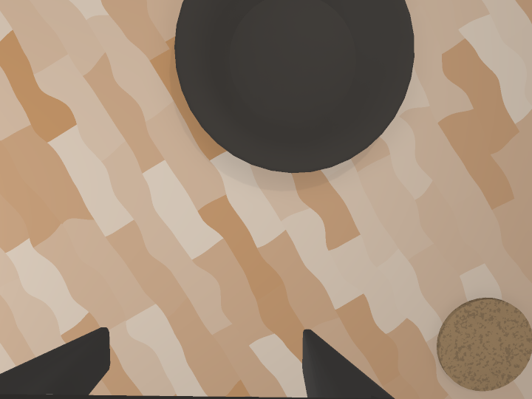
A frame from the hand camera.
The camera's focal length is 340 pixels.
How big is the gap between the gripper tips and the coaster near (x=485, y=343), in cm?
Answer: I estimate 31.2 centimetres.
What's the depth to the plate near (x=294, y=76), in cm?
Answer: About 28.4 centimetres.
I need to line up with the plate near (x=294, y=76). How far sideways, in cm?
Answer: 4.3 centimetres right, roughly.
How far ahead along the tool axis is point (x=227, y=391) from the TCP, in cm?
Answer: 19.0 centimetres along the approach axis.
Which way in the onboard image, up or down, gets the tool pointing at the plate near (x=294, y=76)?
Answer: Up from the camera's view.
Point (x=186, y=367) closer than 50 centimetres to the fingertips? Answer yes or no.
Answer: Yes.
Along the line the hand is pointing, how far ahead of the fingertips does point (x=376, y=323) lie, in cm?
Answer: 19.5 centimetres from the fingertips.
